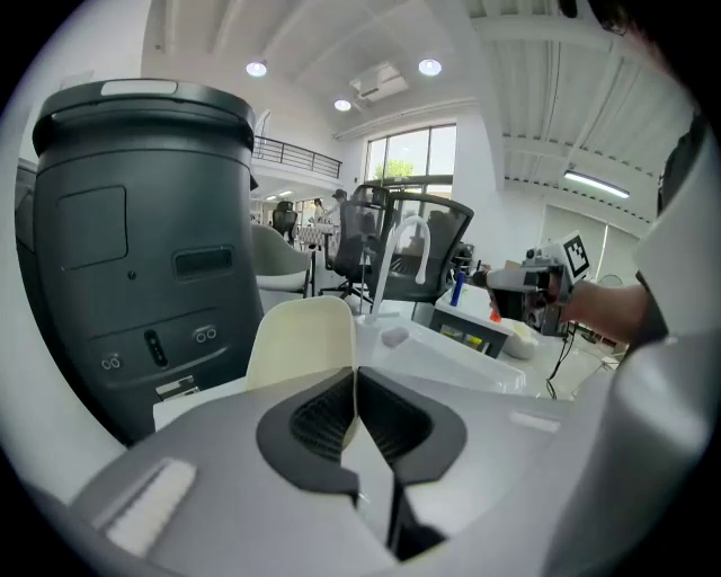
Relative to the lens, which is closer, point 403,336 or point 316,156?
point 403,336

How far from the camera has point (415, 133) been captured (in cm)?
434.7

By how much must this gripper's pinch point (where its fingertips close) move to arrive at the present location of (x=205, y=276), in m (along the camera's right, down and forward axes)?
(-0.315, -0.073, 0.167)

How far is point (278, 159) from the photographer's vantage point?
4.423 m

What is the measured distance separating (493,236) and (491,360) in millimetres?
4517

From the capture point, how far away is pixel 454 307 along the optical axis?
0.806 meters

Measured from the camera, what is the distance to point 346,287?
1761mm

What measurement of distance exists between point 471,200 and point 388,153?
3537mm

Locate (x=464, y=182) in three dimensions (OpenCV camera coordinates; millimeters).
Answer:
(2841, -2761, 3644)

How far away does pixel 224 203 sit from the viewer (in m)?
0.279

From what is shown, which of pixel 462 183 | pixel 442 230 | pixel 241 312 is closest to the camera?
pixel 241 312

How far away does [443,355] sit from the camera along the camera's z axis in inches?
16.83

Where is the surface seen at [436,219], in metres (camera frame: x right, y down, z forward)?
(0.409, -0.346, 0.798)

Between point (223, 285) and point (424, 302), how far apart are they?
0.992 metres

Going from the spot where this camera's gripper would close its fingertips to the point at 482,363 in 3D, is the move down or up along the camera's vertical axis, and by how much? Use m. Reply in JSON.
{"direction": "down", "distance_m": 0.164}

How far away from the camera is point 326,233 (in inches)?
61.13

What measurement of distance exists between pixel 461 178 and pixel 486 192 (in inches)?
29.98

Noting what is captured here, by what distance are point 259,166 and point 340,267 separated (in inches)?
204.18

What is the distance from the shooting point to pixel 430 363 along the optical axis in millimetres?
403

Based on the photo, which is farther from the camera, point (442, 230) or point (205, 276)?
point (442, 230)

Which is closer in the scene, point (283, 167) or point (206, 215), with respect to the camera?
point (206, 215)

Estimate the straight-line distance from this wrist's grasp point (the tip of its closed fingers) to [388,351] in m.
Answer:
0.364

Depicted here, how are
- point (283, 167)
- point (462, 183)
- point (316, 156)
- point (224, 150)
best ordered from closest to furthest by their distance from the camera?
point (224, 150) < point (462, 183) < point (283, 167) < point (316, 156)

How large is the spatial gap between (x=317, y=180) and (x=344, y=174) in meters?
1.362

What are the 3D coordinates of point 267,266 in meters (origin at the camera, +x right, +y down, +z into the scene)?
(-0.459, -0.101, 0.809)

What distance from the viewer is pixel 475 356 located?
0.413m

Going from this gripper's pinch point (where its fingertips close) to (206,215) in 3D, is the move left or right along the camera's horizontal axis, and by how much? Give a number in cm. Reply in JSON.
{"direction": "left", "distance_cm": 29.8}
